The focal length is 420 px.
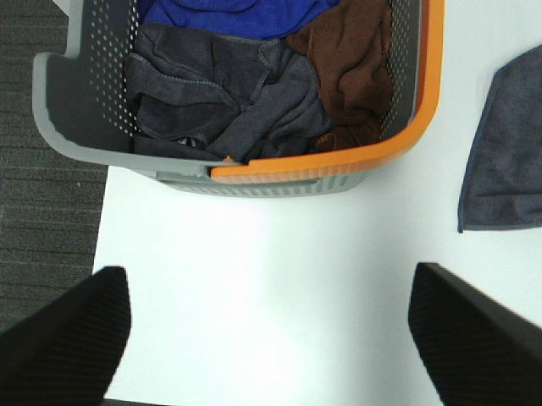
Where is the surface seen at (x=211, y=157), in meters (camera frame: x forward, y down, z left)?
(0.371, -0.024, 0.051)

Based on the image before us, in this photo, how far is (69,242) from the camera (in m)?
1.257

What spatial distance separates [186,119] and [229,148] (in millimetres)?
64

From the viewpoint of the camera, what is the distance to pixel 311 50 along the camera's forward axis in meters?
0.419

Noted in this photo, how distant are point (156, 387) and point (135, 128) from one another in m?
0.261

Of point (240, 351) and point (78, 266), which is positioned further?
point (78, 266)

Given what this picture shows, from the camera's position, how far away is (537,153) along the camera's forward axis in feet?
1.413

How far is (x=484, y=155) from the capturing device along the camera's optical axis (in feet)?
1.427

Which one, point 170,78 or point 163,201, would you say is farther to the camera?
point 163,201

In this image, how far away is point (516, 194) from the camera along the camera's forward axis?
1.367 feet

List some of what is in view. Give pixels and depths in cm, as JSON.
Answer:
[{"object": "towel", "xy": [508, 161], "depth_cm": 43.2}]

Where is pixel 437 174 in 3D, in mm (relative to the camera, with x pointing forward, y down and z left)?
(439, -10, -176)

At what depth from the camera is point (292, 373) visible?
1.362ft

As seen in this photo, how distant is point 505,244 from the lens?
41.9 cm

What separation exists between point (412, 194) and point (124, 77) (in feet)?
1.019

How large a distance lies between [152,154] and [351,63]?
20.0cm

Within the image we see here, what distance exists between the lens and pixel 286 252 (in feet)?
1.441

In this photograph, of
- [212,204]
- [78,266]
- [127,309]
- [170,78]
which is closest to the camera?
[127,309]
